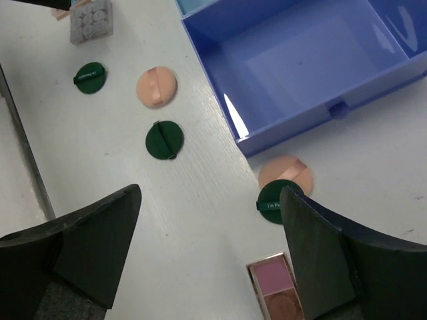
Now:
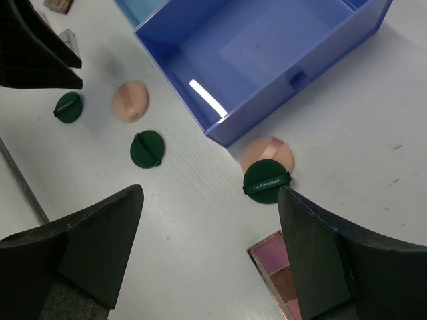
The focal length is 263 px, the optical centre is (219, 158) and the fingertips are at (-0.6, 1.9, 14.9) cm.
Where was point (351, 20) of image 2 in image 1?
[405, 66]
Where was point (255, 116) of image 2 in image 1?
[286, 134]
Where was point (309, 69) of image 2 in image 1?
[351, 100]
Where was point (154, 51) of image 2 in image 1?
[196, 42]
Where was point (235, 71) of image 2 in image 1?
[273, 82]
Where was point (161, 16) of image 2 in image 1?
[211, 10]
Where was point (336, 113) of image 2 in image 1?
[365, 149]
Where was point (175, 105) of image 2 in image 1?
[203, 102]
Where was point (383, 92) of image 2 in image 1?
[417, 140]
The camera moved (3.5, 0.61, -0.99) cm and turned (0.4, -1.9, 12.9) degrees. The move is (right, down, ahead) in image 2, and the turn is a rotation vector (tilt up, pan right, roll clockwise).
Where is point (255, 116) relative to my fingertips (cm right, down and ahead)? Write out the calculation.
Same point in image 1: (286, 134)
Lens distortion: small
Corrected for the turn = (286, 134) rotated by (-0.4, 1.9, -12.9) degrees = (288, 120)
Disparity in x = 288 - 255 = 33 px
Pixels from centre = 288 - 219 = 69 px
Depth = (focal length · move right - pixels from centre · move ahead) / disparity = (263 · 3.5 - 69 · (-0.99)) / 33 = (920.5 - (-68.31)) / 33 = 988.81 / 33 = 30.0 cm
Right of the camera = (x - centre x) · depth / focal length = (255 - 219) · 30.0 / 263 = 4.1 cm
Down from the camera = (y - centre y) · depth / focal length = (116 - 158) · 30.0 / 263 = -4.8 cm
Offset = (right, down, depth) - fingertips = (4.1, -4.8, 30.0) - (-0.6, 1.9, 14.9) = (4.7, -6.7, 15.1) cm
Is that point where the fingertips would close? no
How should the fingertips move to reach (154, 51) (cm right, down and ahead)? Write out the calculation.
Same point in image 1: (196, 42)
Lens distortion: small
Corrected for the turn = (196, 42) rotated by (-0.4, 1.9, -12.9) degrees = (180, 52)
Disparity in x = 180 - 154 = 26 px
Pixels from centre = 180 - 219 = -39 px
Depth = (focal length · move right - pixels from centre · move ahead) / disparity = (263 · 3.5 - (-39) · (-0.99)) / 26 = (920.5 - 38.61) / 26 = 881.89 / 26 = 33.9 cm
Right of the camera ≈ -8.5 cm
Down from the camera ≈ -13.9 cm
Offset = (right, down, depth) - fingertips = (-8.5, -13.9, 33.9) - (-0.6, 1.9, 14.9) = (-7.9, -15.8, 19.0) cm
Is that point where the fingertips would close? no
